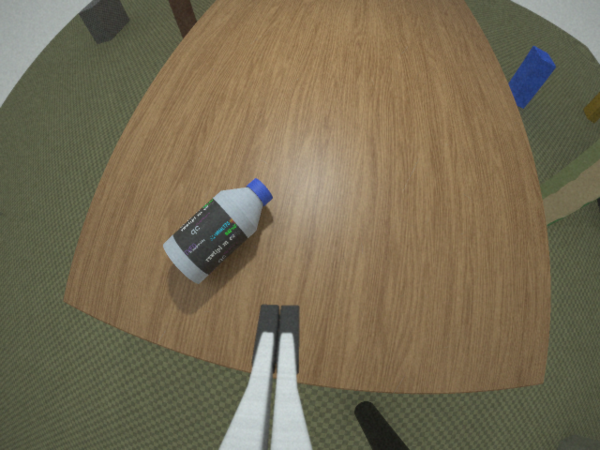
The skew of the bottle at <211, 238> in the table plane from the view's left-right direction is 44°.
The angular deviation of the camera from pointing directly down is 19°.
